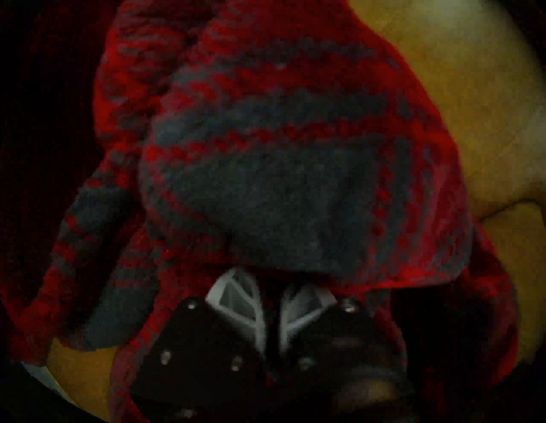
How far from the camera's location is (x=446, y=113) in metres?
0.288

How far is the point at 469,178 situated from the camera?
0.306m

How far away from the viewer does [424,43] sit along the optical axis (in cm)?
26.2

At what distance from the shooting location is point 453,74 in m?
0.258

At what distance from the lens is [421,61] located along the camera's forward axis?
27.7 centimetres

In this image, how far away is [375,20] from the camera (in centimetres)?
28.9

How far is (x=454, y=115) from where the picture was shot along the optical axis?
11.10 inches

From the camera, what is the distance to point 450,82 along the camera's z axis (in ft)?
0.871

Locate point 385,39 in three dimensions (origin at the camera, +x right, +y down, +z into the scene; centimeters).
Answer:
(19.5, -28.3, 29.2)

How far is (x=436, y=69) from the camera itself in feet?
0.883
